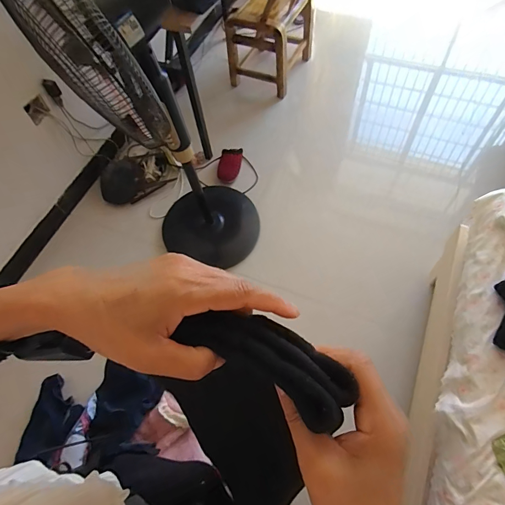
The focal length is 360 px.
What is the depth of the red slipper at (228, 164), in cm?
172.2
